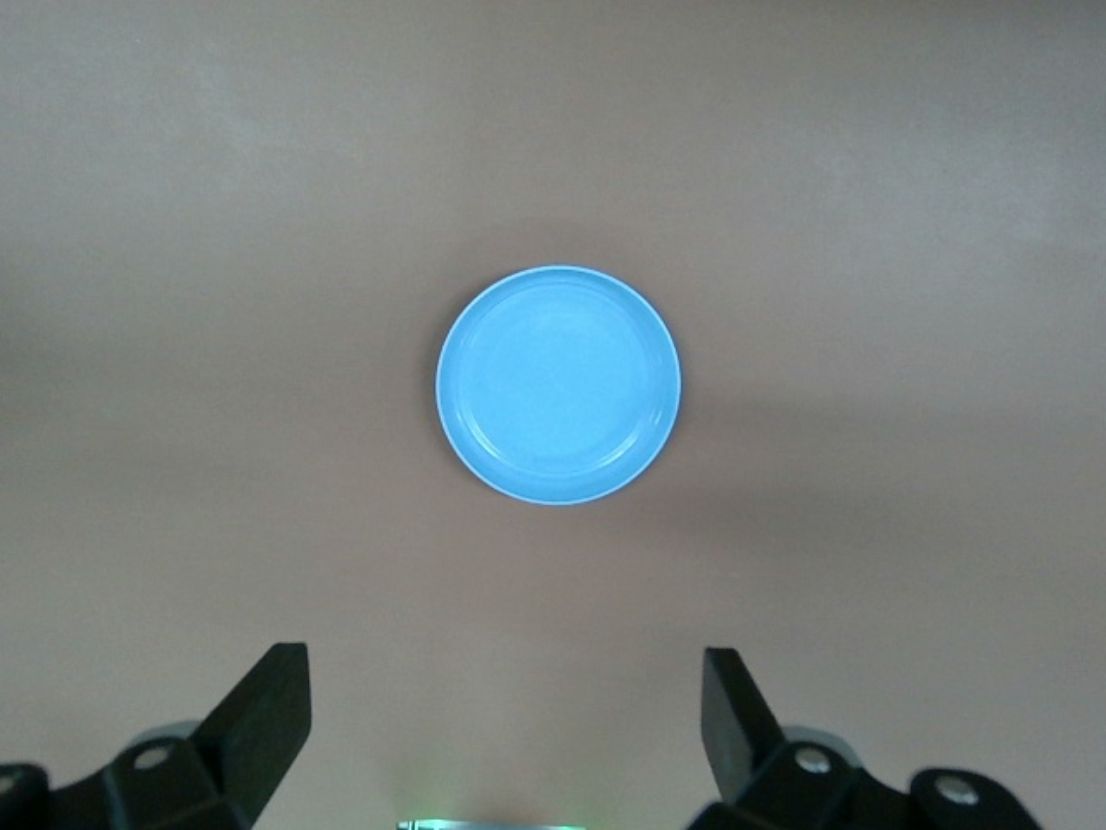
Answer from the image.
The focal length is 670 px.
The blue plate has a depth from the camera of 0.554 metres.
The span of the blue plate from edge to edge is 0.197 metres.
